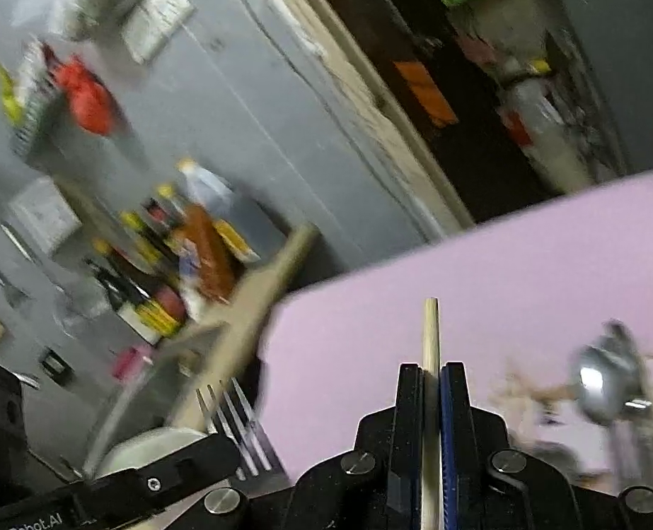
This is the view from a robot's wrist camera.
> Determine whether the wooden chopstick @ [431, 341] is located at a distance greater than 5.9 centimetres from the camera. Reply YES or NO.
YES.
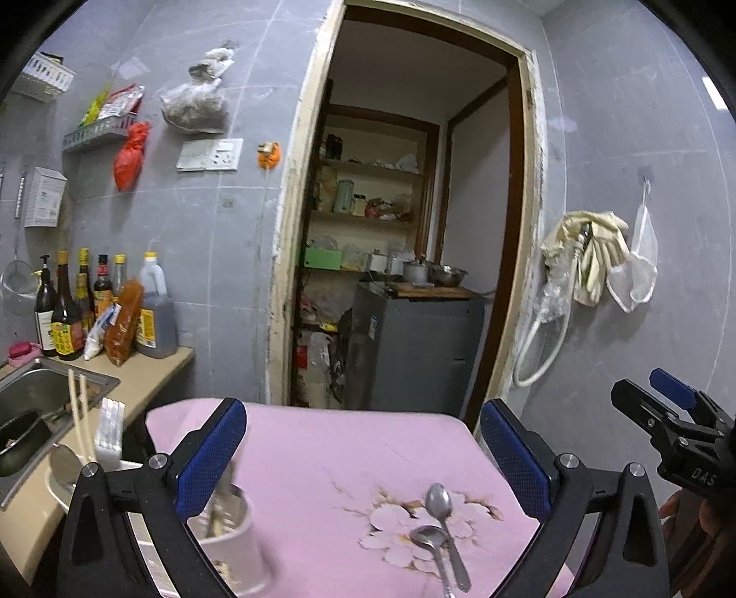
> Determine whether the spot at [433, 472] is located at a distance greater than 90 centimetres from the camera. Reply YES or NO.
NO.
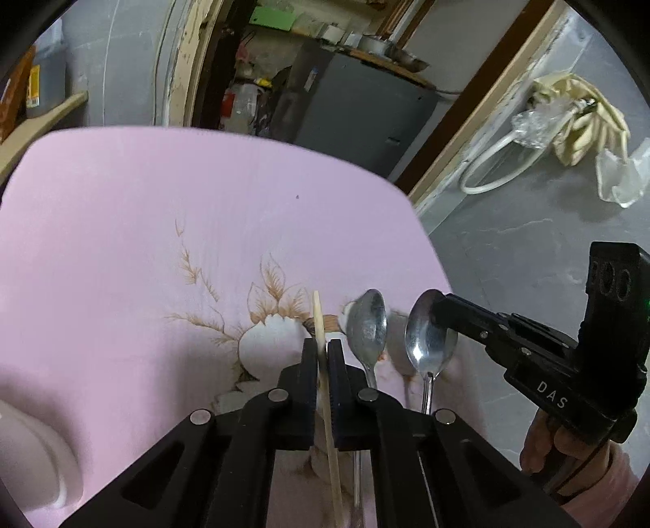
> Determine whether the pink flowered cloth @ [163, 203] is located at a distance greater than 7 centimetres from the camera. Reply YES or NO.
YES.
